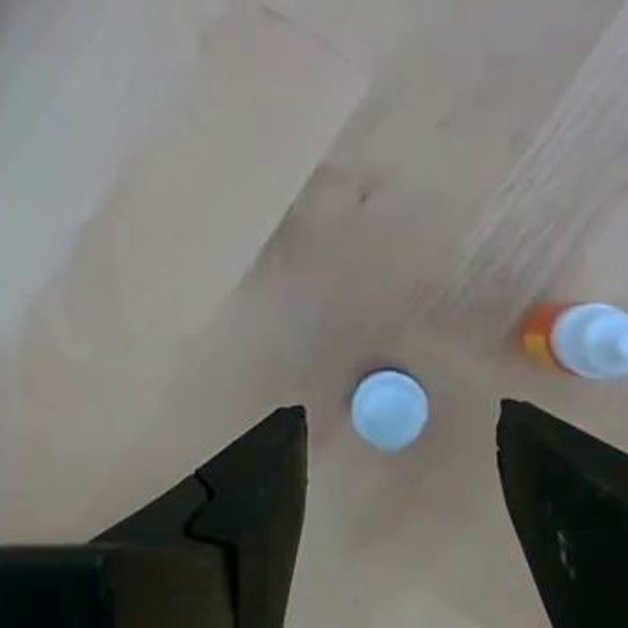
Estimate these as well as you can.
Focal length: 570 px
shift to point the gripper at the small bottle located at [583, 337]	4.3 centimeters to the right; 0.8 centimeters up
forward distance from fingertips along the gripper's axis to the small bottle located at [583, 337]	2.1 centimeters
